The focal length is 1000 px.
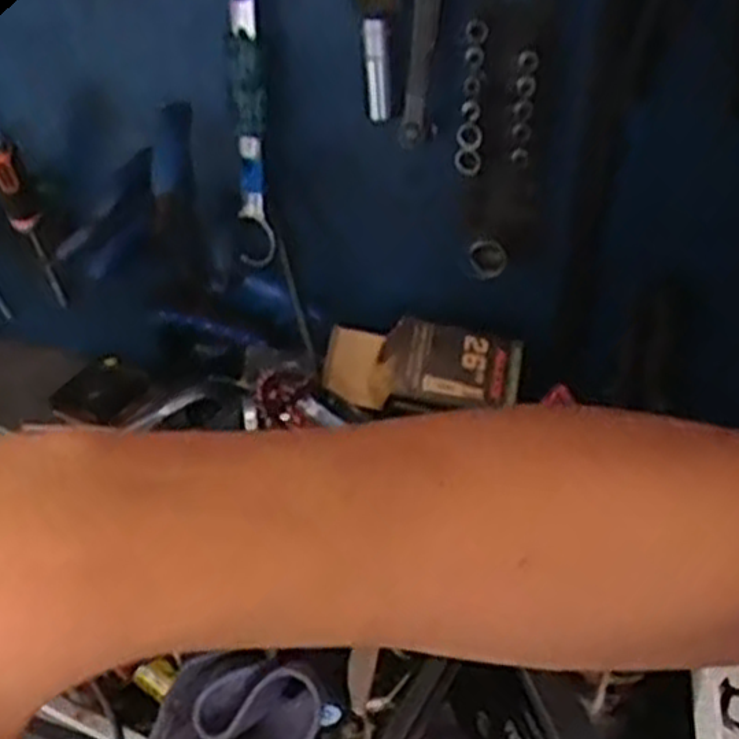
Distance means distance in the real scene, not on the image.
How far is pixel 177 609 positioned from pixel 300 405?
0.636 metres

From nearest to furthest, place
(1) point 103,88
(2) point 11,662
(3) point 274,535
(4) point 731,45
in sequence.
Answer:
(2) point 11,662
(3) point 274,535
(4) point 731,45
(1) point 103,88

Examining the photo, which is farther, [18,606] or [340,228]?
[340,228]

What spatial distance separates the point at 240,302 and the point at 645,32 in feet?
1.442

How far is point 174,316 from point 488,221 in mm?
357

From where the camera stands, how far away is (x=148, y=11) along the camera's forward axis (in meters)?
0.900

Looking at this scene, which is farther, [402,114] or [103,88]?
[103,88]

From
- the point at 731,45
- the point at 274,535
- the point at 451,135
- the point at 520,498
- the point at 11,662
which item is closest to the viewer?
the point at 11,662

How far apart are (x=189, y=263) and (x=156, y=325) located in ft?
0.370

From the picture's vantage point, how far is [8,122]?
1.020 m

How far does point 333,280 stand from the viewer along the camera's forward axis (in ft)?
3.025

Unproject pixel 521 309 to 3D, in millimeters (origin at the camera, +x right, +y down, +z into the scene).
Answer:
(131, -52, 862)

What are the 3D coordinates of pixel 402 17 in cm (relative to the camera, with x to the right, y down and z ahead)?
(2.6, -27.7, 79.9)

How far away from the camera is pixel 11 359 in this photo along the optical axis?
1152 mm

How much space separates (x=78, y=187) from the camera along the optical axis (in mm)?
1037

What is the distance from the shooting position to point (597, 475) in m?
0.260

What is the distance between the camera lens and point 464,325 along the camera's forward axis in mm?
888

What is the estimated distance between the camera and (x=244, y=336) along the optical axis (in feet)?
3.253

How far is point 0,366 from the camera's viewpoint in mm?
1161

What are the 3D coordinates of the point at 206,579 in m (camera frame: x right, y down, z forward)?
(-0.035, 0.046, 0.217)

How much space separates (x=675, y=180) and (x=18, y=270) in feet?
2.290

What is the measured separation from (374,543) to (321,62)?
674mm

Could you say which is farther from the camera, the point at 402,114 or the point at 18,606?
the point at 402,114
